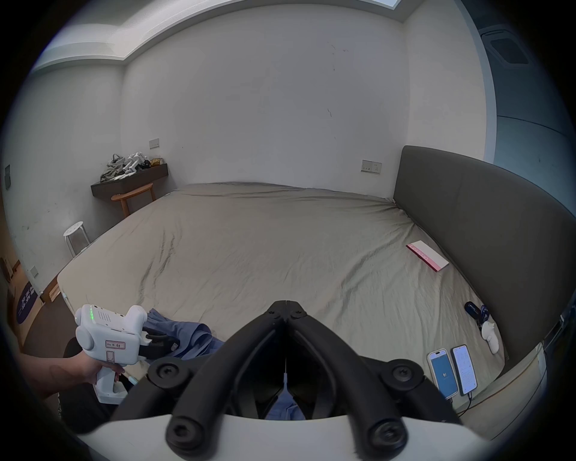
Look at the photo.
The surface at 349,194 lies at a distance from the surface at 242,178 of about 0.9 m.
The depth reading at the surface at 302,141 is 1.2 m.
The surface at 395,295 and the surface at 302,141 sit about 1.2 m from each other.
